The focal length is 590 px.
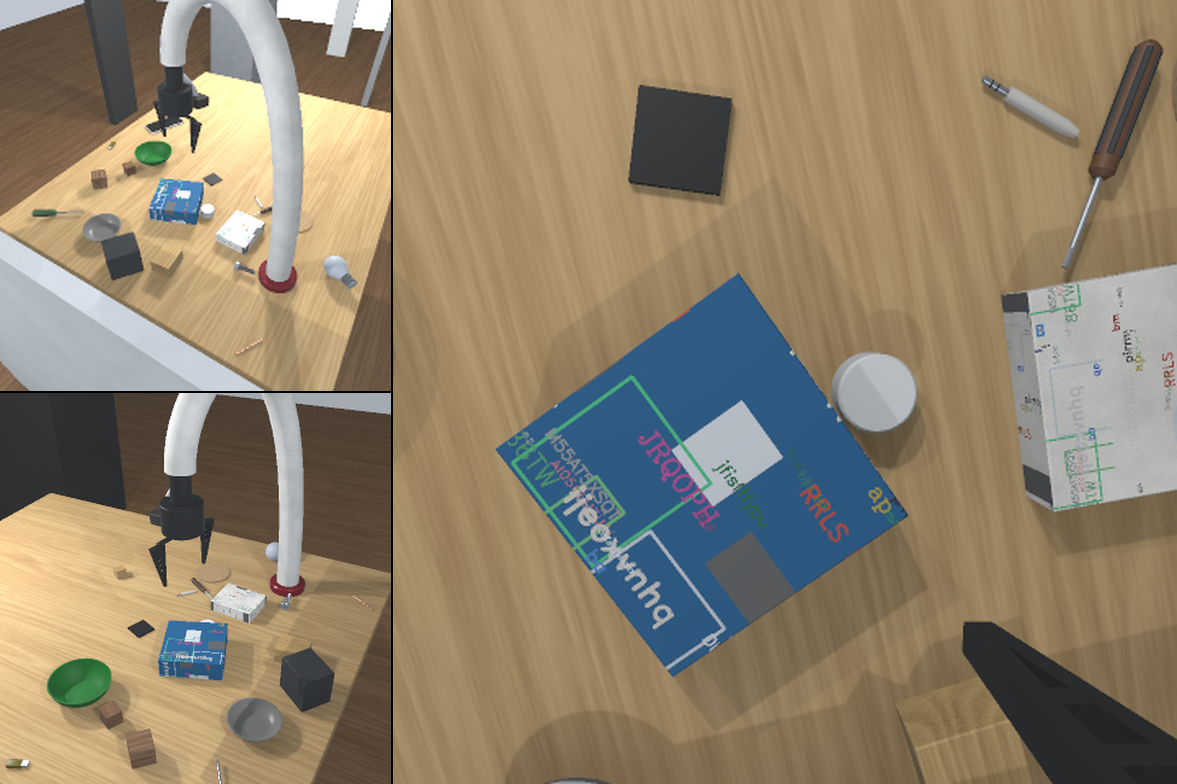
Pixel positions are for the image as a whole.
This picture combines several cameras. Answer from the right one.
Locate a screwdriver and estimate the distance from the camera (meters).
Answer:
(1119, 124), 0.295 meters

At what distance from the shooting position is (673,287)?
0.967 feet

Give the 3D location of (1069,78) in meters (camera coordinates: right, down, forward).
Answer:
(0.140, -0.154, 0.302)

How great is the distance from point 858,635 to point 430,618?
230mm

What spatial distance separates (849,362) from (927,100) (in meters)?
0.134

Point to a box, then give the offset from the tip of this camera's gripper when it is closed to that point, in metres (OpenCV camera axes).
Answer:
(704, 477), offset (-0.015, -0.003, 0.163)

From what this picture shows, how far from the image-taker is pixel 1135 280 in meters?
0.287

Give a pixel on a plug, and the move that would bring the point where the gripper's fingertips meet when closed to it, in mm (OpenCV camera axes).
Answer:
[1033, 108], offset (142, -179, 198)

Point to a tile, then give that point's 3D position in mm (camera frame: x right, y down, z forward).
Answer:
(679, 139), at (-51, -123, 283)

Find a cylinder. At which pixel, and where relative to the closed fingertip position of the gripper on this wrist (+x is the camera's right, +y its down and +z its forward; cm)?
(874,393), offset (6.4, -4.1, 19.1)

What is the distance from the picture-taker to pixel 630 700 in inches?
12.49

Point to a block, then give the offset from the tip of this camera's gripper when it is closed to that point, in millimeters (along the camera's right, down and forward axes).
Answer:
(962, 737), offset (108, 128, 199)

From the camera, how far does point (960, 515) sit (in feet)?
1.059

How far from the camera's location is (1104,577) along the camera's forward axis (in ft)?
1.098

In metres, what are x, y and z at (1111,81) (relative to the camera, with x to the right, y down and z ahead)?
(0.161, -0.154, 0.304)

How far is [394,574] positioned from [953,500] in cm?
30.0

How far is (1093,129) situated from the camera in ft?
1.005

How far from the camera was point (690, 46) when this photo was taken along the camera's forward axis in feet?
0.928

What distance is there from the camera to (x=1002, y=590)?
330 mm

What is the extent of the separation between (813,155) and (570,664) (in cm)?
29.6
